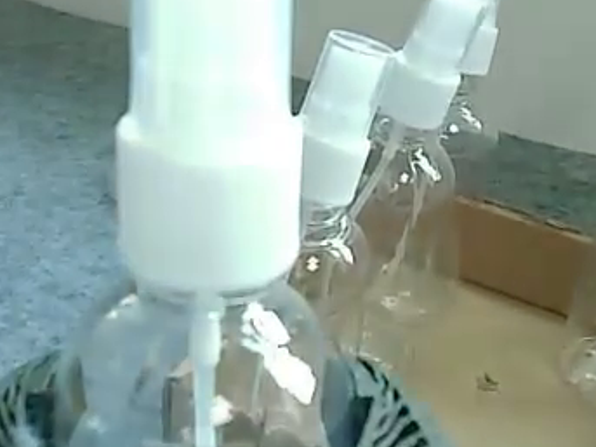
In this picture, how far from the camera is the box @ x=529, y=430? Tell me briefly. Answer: About 28.7 centimeters from the camera.
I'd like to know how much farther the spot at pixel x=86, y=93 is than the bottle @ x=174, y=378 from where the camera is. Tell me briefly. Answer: Roughly 38.8 centimeters farther from the camera.
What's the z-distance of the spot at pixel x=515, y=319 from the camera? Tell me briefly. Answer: Roughly 33.6 centimeters.
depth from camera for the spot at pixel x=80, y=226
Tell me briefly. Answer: Approximately 37.1 centimeters.
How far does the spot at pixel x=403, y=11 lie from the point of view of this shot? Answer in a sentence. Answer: The camera is 48.1 centimeters from the spot at pixel x=403, y=11.
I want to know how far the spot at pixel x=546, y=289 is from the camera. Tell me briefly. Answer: Estimated at 33.8 centimeters.
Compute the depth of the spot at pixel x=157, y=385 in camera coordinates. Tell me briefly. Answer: 10.2 centimeters from the camera.
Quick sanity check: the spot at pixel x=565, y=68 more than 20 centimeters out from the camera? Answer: Yes
